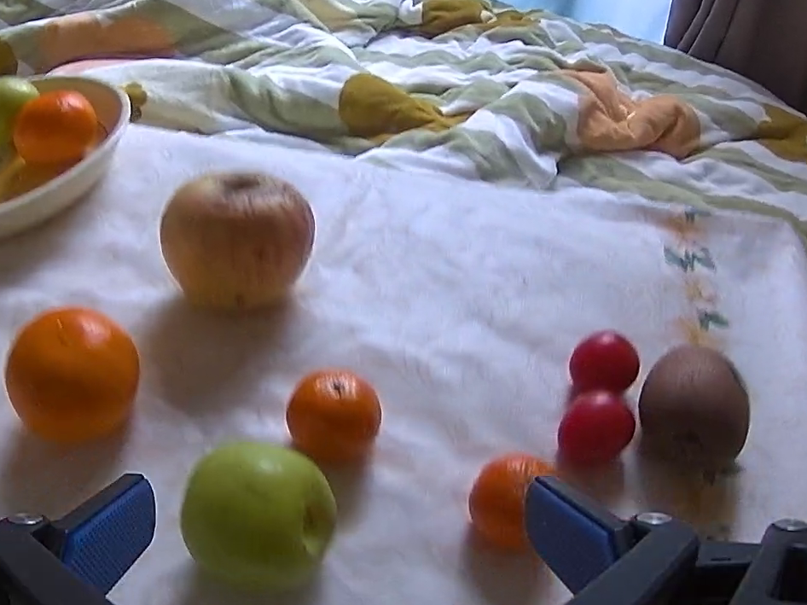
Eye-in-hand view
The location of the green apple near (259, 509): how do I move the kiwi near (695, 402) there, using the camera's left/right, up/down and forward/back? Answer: Left: 16.5 cm, down: 2.6 cm, back: 3.6 cm
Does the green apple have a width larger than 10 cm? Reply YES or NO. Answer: NO
